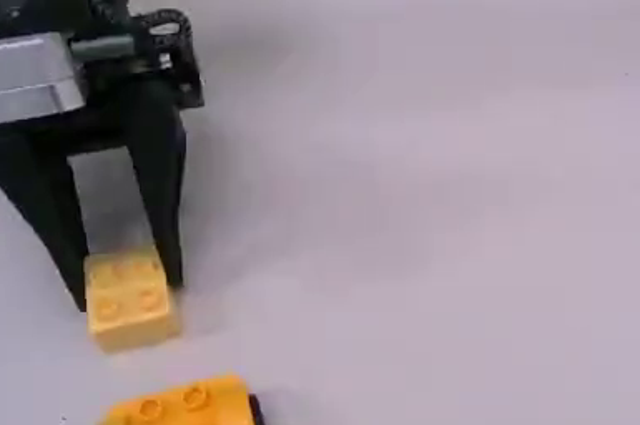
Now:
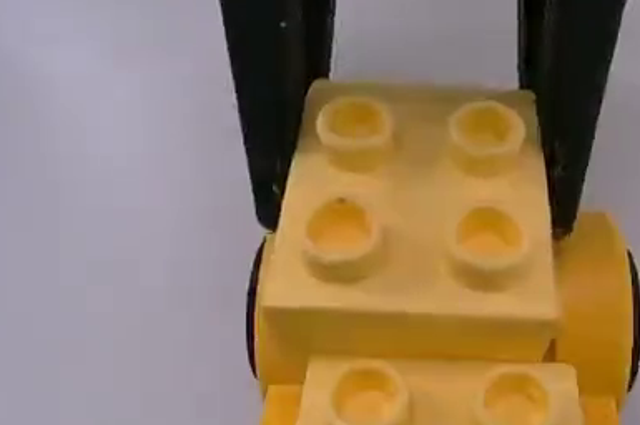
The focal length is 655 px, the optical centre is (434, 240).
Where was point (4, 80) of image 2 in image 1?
out of view
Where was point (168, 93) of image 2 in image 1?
out of view
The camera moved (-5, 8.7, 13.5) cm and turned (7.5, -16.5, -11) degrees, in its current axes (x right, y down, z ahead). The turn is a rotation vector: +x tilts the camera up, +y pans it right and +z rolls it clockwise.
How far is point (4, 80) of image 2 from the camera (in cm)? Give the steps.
In image 1: out of view, so can't triangulate
Estimated depth ≈ 18.6 cm
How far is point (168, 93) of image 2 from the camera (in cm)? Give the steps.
In image 1: out of view, so can't triangulate
Estimated depth ≈ 18.1 cm
